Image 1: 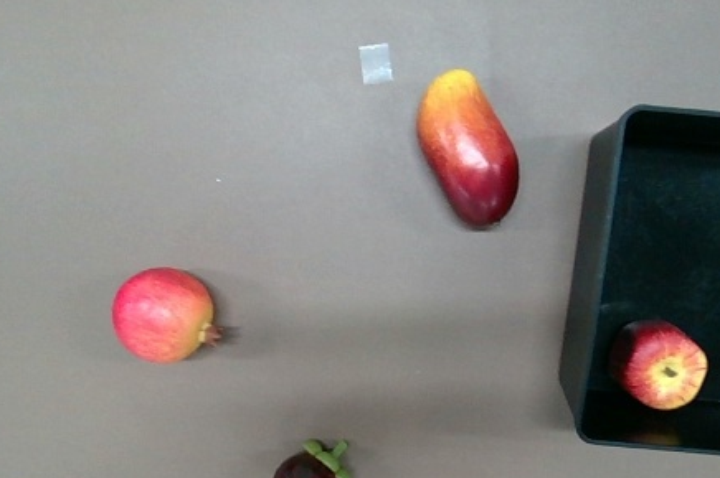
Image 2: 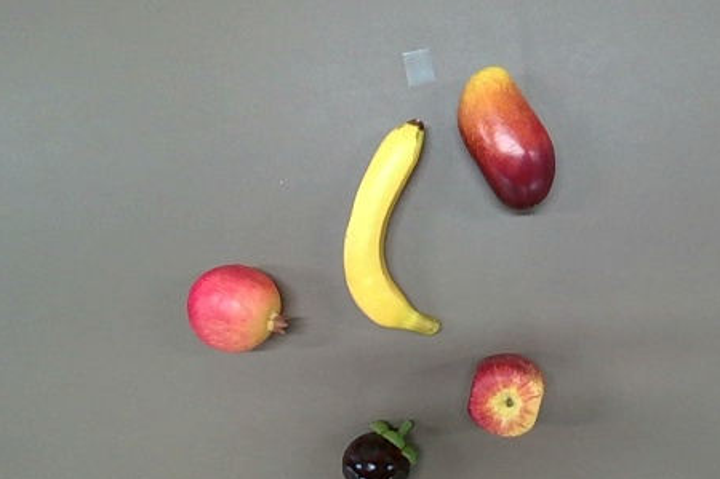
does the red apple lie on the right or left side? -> right
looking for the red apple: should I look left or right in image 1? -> right
